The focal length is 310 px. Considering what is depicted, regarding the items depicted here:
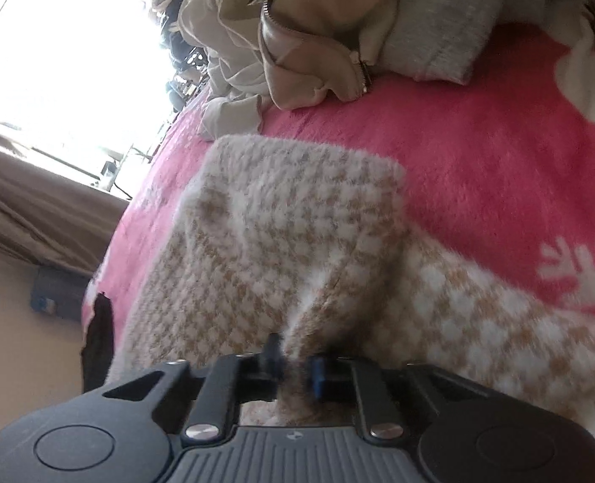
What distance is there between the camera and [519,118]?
126 millimetres

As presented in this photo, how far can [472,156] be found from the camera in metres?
0.141

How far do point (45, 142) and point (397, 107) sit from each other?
2784mm

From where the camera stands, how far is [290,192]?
147 mm

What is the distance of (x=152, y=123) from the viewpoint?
257.5 cm

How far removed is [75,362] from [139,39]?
2.668 metres

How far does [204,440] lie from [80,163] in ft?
8.019

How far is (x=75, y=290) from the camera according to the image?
4.400 feet

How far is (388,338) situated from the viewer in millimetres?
111

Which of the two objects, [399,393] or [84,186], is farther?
[84,186]

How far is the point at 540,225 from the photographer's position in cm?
10.4

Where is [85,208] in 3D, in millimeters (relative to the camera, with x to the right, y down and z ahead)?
(-1086, -189, 1353)

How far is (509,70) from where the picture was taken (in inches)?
5.36

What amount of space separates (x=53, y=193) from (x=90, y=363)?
118.8 centimetres

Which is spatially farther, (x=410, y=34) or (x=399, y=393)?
(x=410, y=34)

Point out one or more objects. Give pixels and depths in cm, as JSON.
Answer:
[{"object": "sweater", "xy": [281, 246], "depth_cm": 14.6}]

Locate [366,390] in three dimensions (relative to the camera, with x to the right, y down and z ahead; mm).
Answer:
(18, 37, 72)

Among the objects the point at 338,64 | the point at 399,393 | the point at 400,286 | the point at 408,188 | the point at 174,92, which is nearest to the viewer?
the point at 399,393
